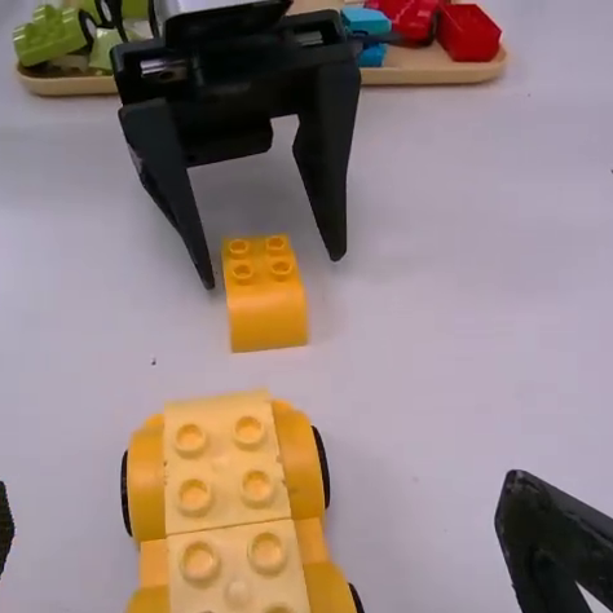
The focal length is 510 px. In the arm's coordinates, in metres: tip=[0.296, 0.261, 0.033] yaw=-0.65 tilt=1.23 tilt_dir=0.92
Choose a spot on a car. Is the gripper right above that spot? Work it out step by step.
Car: at (228, 492)
Spot straight below the gripper: (253, 563)
Gap right in the picture ≈ -0.006 m
Gap up in the picture ≈ 0.017 m
Picture right, in the arm's axes = (cos(yaw), sin(yaw)) = (cos(-0.65), sin(-0.65)) = (0.796, -0.605)
Picture up, in the arm's axes = (-sin(yaw), cos(yaw)) = (0.605, 0.796)
Move = gap right * picture right + gap up * picture up = -0.006 * (0.796, -0.605) + 0.017 * (0.605, 0.796) = (0.006, 0.017) m
New position = tip + move = (0.296, 0.261) + (0.006, 0.017) = (0.302, 0.278) m
Length of the move = sqrt(0.006^2 + 0.017^2) = 0.018 m
Lined up (within 0.02 m)? 0.018 < 0.02, so yes
